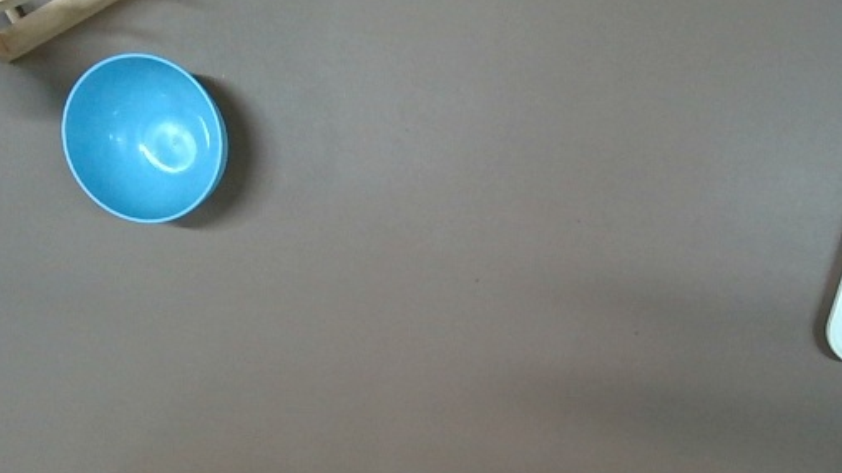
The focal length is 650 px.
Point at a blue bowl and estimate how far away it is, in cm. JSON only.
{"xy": [145, 140], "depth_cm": 56.2}
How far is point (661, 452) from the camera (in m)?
0.620
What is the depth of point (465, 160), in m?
0.574
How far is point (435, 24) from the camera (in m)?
0.554
